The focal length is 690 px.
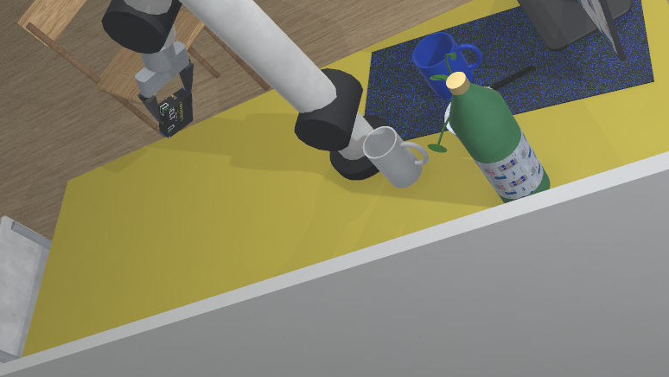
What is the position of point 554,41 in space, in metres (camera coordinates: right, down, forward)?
(0.422, -0.283, 1.307)

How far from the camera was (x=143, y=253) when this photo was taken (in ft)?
5.442

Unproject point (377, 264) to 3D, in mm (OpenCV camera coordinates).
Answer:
(50, 89, 806)

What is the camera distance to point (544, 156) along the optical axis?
1204 mm

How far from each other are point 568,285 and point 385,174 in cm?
51.0

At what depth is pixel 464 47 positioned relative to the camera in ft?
4.324

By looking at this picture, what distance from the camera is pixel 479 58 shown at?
1.339 metres

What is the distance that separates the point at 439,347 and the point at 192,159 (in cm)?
95.0

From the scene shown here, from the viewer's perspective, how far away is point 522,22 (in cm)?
138.9

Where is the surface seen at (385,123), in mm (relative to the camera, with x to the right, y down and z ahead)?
(105, -133, 1400)

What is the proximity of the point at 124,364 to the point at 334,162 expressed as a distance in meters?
0.586

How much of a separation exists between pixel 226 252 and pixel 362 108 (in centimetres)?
43.4

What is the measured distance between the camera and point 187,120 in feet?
4.932

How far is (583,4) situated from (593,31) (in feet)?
0.342

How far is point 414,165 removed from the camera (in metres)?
1.311

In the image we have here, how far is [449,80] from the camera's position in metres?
0.979

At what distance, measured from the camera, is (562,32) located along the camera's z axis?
1.308 meters

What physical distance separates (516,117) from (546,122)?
62 millimetres
